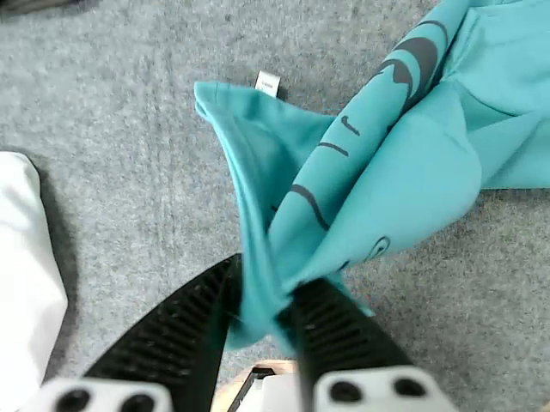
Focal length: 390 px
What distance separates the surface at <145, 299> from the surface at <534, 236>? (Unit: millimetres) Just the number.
261
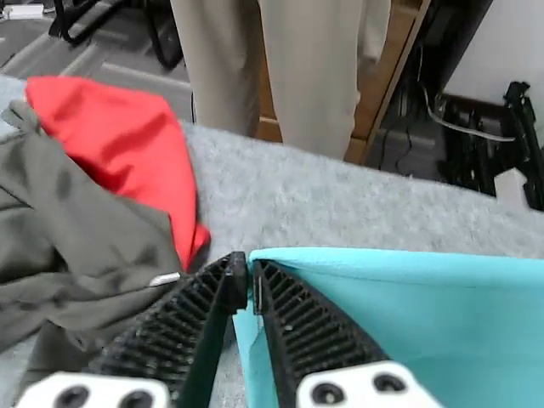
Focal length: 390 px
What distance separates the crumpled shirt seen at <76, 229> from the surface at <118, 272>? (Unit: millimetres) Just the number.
44
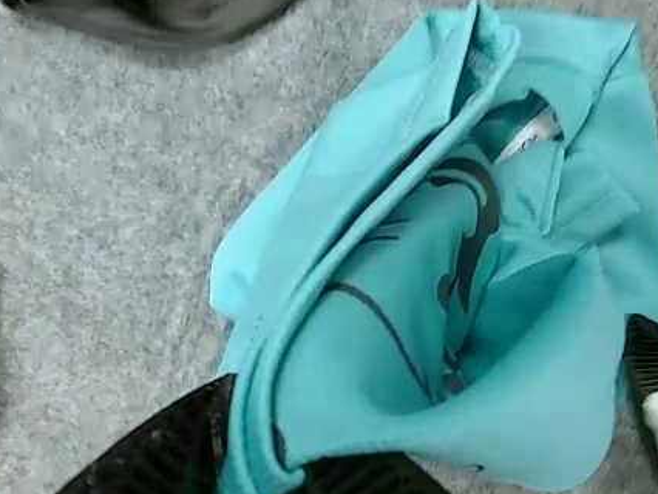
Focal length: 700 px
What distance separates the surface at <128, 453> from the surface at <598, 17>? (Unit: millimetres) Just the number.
219
